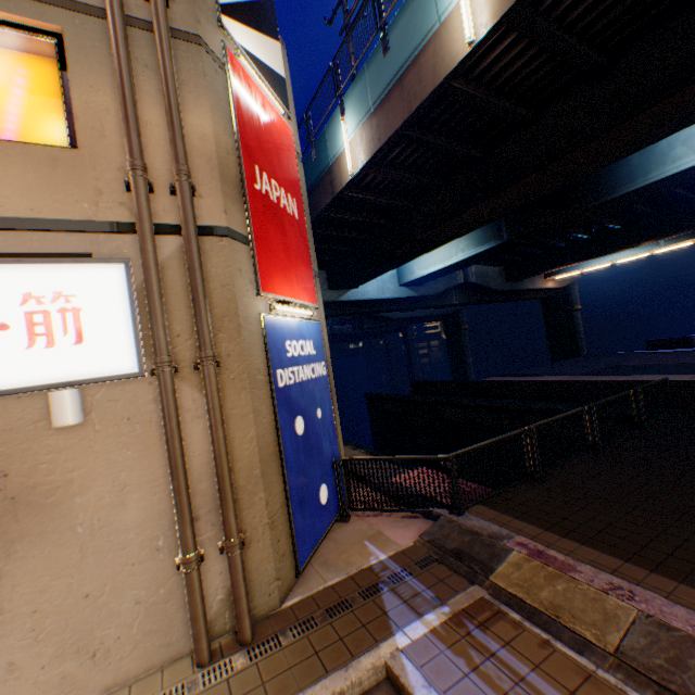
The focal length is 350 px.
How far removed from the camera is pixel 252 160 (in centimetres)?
628

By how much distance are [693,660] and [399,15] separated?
41.4ft

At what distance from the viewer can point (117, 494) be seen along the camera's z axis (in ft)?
14.5

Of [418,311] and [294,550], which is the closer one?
[294,550]

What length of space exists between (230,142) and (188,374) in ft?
12.8

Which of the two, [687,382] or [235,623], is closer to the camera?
[235,623]

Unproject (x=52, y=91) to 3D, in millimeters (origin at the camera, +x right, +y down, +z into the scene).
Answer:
(-4179, -3625, 4926)

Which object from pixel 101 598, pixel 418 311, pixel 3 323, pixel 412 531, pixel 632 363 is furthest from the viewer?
pixel 418 311

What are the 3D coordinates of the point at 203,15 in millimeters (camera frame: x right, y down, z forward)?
(-2298, -5299, 5551)

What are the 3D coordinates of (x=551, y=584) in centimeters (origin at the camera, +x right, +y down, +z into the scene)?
(273, 318, 466)

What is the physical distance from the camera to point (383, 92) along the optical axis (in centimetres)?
951

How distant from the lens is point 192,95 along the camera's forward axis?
5.25 m

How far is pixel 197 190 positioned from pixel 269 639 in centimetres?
636

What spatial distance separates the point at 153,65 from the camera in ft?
16.5

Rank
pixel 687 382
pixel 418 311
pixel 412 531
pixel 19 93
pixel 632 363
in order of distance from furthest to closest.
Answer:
pixel 418 311 → pixel 632 363 → pixel 687 382 → pixel 412 531 → pixel 19 93

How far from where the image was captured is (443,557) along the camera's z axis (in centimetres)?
580

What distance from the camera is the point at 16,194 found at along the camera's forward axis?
4195 mm

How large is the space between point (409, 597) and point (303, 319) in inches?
204

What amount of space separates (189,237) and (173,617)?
5052 millimetres

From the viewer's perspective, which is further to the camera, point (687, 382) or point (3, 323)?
point (687, 382)

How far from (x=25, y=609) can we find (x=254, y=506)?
2644mm

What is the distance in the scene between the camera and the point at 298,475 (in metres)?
6.20

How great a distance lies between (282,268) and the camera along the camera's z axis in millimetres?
6820
